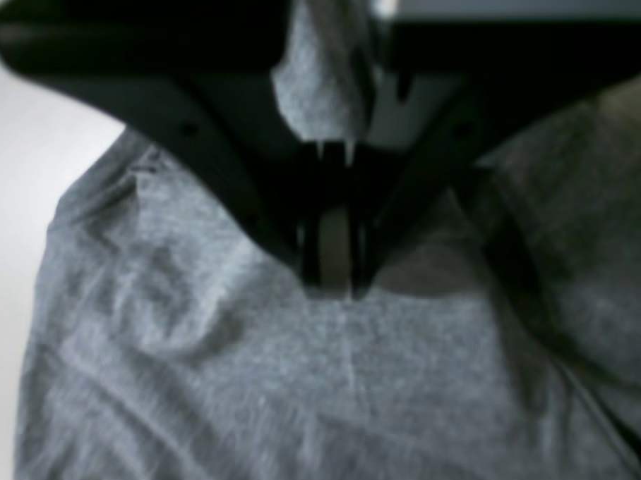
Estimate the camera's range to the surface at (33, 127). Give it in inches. 8.3 in
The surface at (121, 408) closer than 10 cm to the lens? no
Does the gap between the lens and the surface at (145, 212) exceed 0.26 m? no
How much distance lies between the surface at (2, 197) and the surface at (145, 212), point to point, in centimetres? 10.4 cm
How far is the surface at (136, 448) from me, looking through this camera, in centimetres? 20.6 cm
